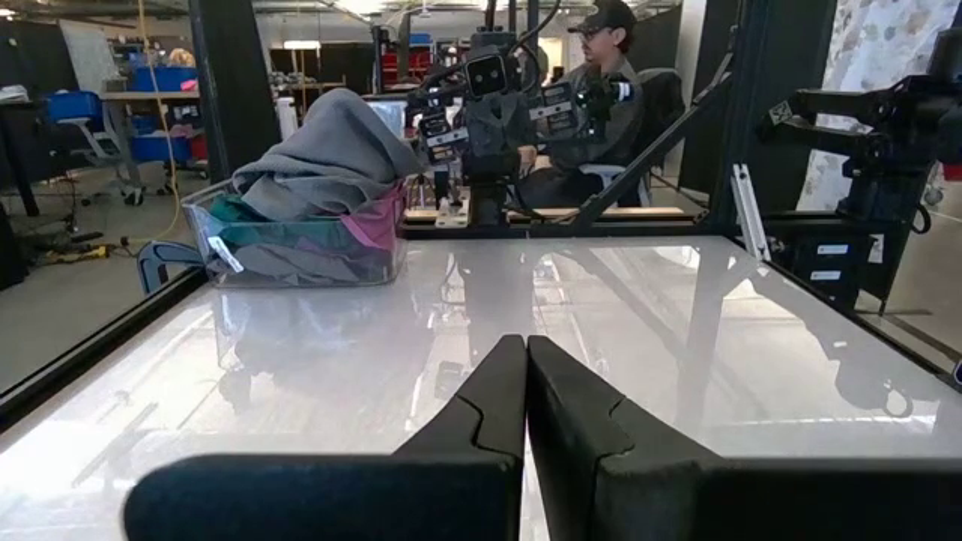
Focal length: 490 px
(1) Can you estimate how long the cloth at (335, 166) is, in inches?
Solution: about 6.5 inches
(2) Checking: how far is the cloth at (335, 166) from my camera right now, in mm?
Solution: about 551 millimetres
